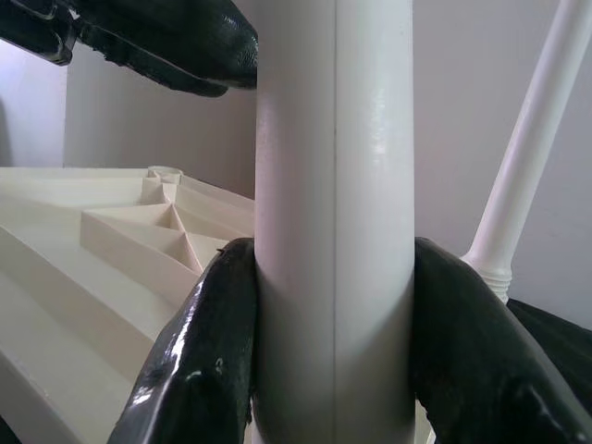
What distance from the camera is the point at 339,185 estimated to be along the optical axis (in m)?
0.07

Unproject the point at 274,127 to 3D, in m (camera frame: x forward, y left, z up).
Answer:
(0.074, 0.005, 0.019)

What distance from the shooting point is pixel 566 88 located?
0.28 m

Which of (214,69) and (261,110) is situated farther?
(214,69)

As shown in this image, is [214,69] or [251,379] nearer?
[251,379]

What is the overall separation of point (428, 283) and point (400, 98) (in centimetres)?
3.6

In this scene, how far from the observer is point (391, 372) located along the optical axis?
0.231 feet

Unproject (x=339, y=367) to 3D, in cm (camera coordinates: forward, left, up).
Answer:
(6.8, -0.7, -2.6)

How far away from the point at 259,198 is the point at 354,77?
0.03 m

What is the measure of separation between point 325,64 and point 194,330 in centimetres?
5.2

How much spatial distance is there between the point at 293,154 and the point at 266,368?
0.04 m

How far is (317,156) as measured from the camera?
6.9 cm

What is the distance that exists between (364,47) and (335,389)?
0.06 meters

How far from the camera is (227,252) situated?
0.264ft

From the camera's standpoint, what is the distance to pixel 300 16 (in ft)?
0.23

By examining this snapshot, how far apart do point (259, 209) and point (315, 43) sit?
3.4 centimetres

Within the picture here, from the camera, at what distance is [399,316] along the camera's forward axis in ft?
0.23

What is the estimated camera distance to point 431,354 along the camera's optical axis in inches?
2.61

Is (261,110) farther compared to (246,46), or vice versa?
(246,46)

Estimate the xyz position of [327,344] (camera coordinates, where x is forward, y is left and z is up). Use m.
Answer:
(0.068, -0.005, -0.022)

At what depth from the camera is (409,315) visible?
0.07 metres
